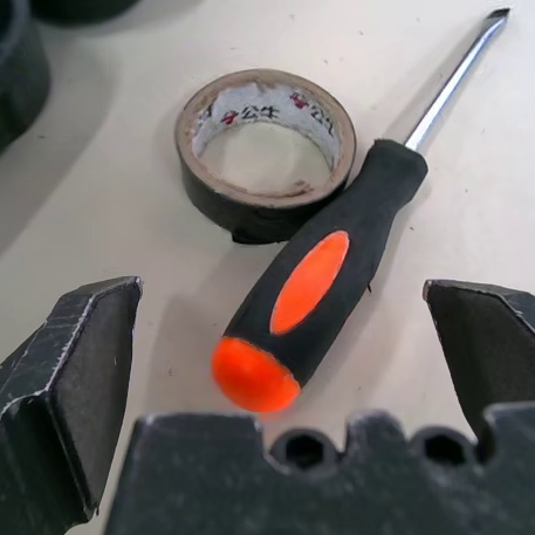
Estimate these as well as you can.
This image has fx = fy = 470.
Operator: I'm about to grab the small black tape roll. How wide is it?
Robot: approx. 5.5cm
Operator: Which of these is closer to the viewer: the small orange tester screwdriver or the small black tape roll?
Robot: the small orange tester screwdriver
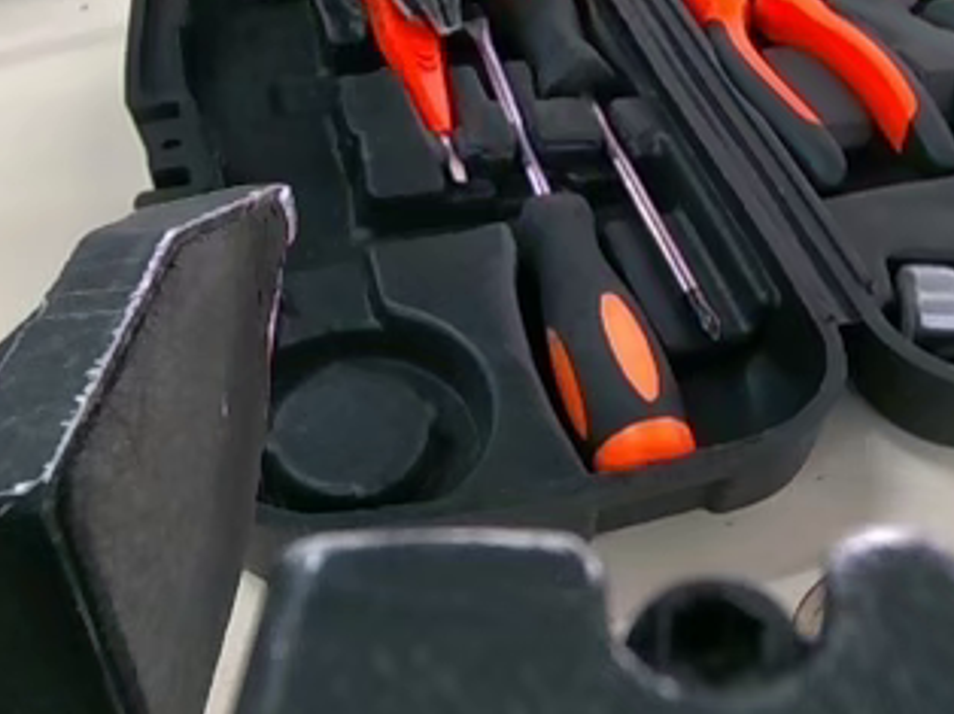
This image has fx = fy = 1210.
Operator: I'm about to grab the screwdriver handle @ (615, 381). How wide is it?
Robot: approx. 2.3cm
